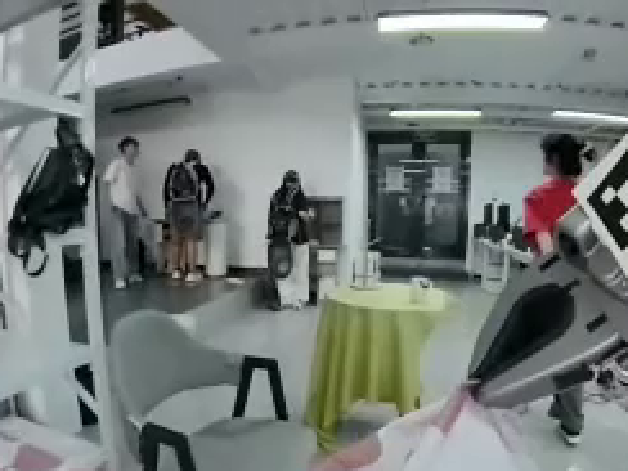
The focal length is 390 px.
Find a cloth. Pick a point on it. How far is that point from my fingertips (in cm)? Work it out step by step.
Where the fingertips would meet: pixel (285, 465), depth: about 11.0 cm
Cloth: pixel (371, 330), depth: about 150.8 cm
Forward = object depth - fingertip depth = 150.8 - 11.0 = 139.8 cm
Right of the fingertips: about 44.1 cm
Down from the fingertips: about 12.3 cm
Straight-line distance = sqrt(forward^2 + right^2 + down^2) = sqrt(139.8^2 + 44.1^2 + 12.3^2) = 147.1 cm
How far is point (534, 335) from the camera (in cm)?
25.2
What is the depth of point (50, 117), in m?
1.181
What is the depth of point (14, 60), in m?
1.352
